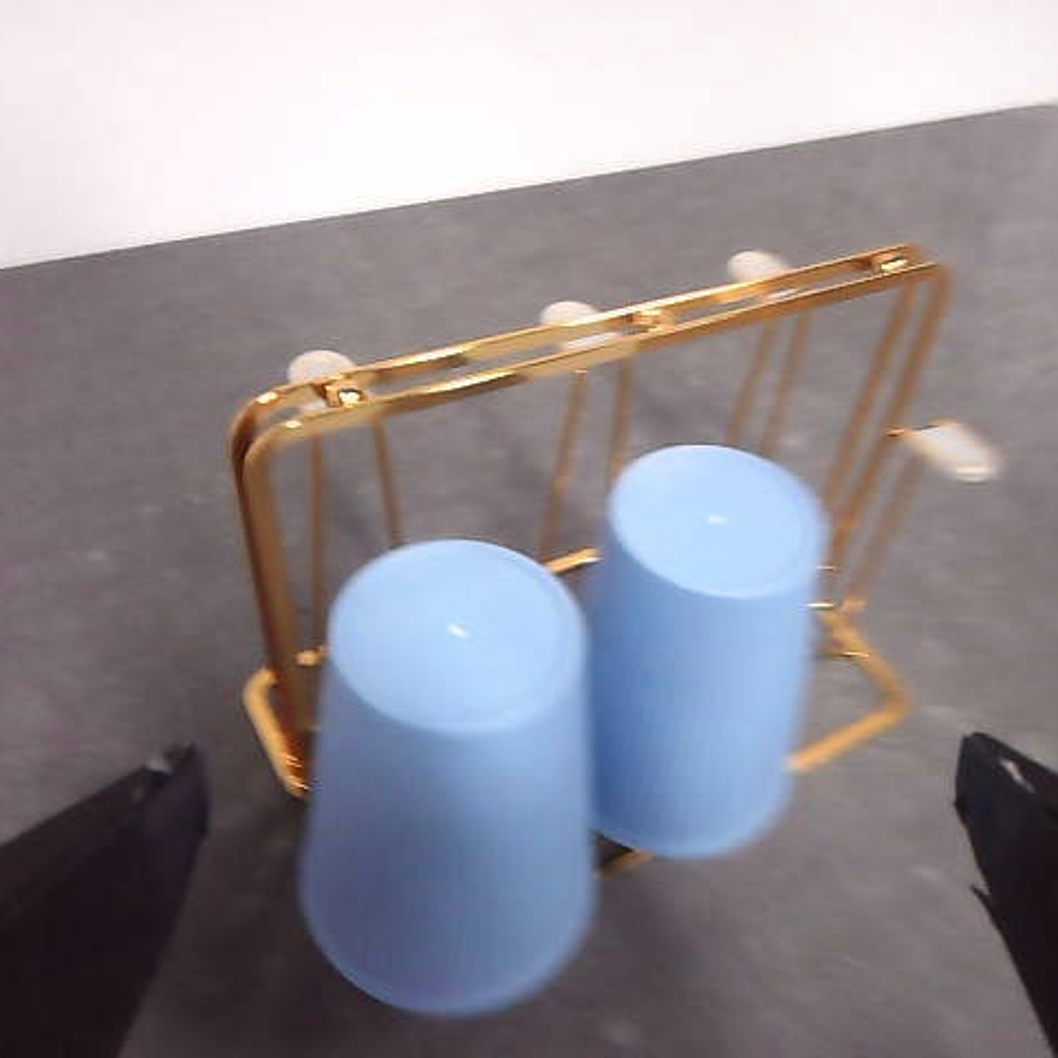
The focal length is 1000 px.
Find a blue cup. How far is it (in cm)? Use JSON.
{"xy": [448, 882], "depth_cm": 23.4}
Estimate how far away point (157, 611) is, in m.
0.397
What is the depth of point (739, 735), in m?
0.272
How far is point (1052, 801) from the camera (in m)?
0.102
